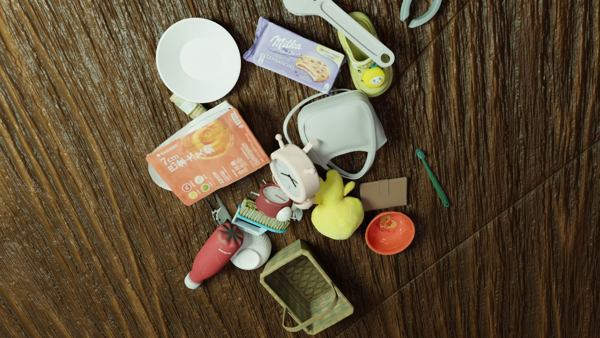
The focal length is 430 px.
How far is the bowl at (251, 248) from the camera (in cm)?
112.0
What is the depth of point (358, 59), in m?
0.884
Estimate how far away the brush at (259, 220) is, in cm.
108.8
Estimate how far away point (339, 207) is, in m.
1.019
